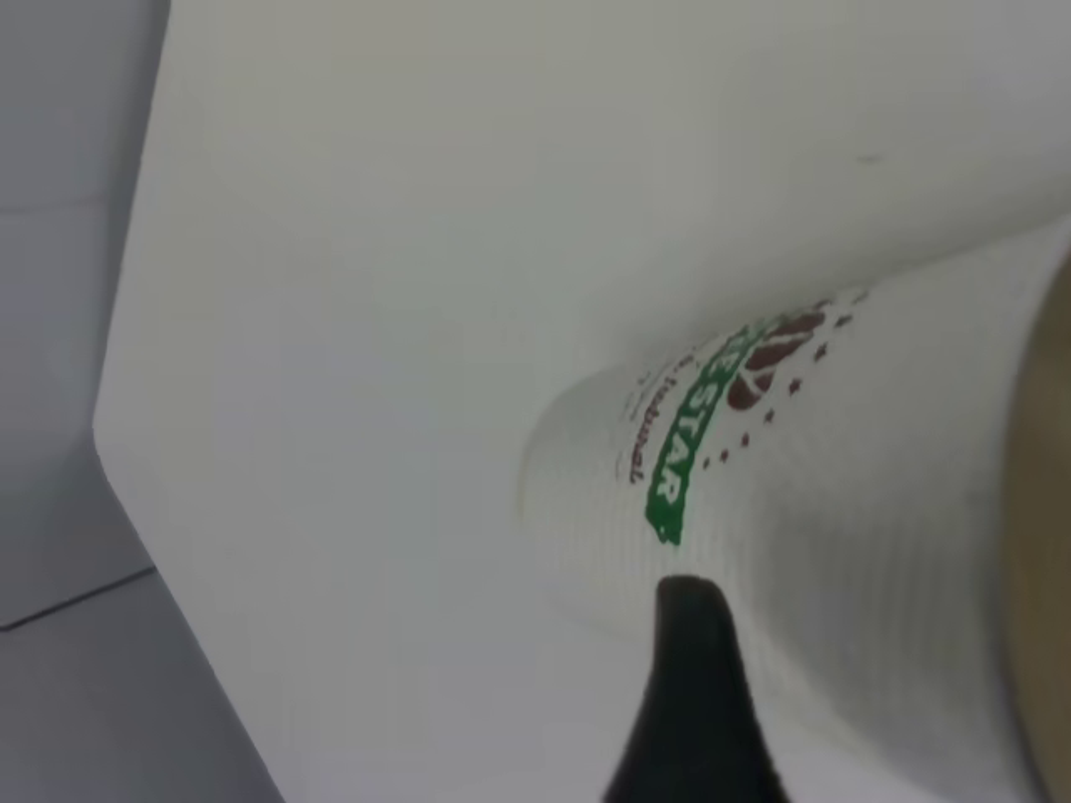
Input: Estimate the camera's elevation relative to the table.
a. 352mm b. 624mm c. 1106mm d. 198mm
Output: d. 198mm
